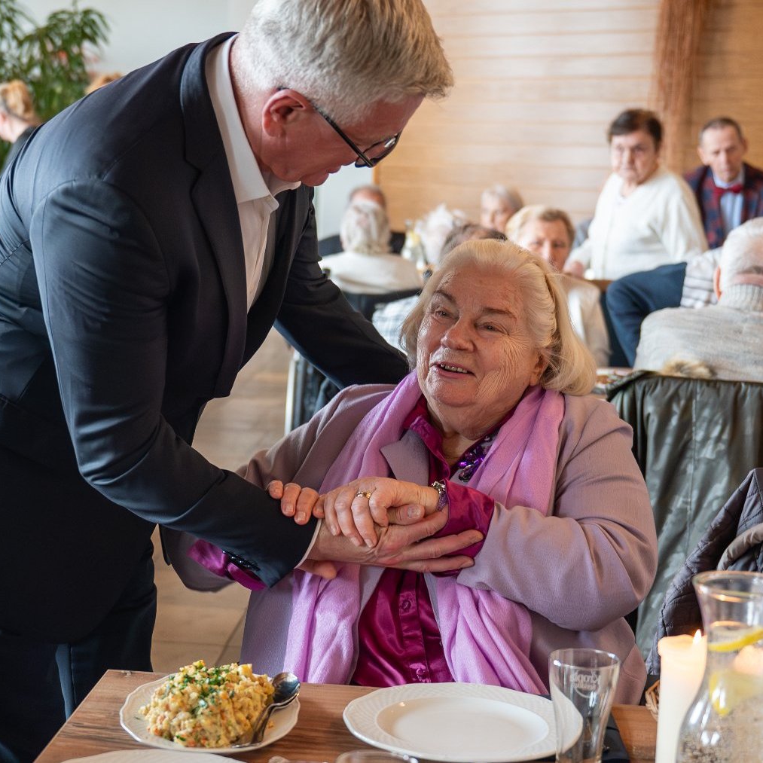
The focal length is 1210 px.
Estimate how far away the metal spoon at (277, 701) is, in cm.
143.3
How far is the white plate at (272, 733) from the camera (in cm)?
138.5
